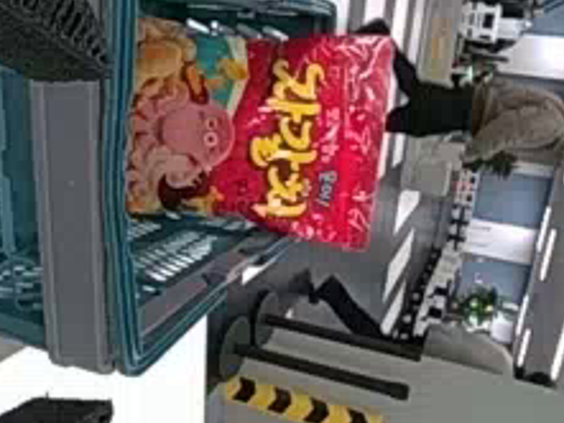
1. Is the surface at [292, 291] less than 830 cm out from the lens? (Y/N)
Y
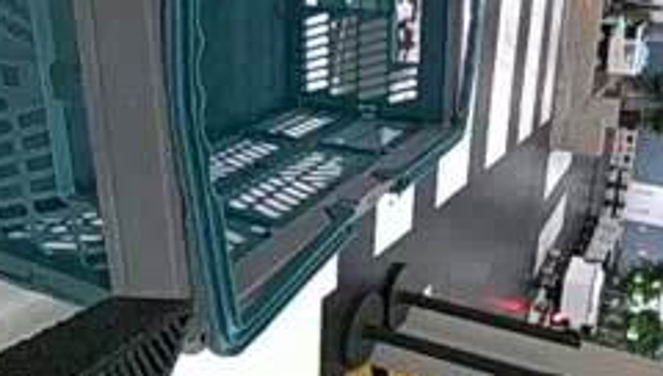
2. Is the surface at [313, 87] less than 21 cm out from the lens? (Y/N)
N
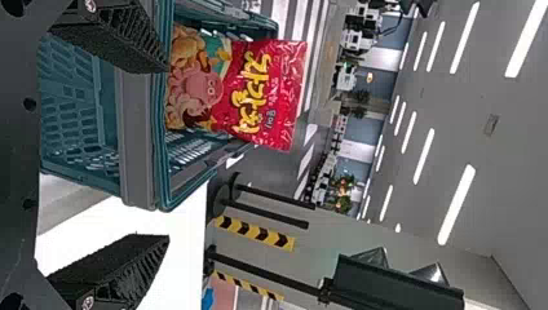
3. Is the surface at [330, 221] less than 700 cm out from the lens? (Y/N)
Y
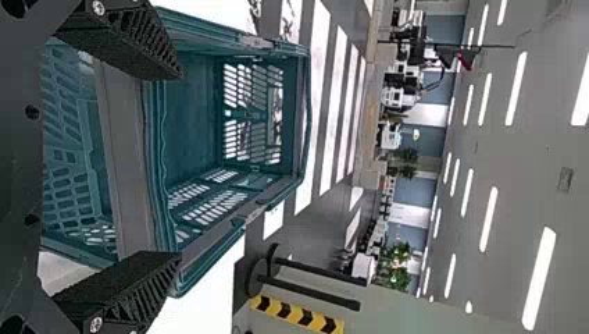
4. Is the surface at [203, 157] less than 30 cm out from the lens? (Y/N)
N
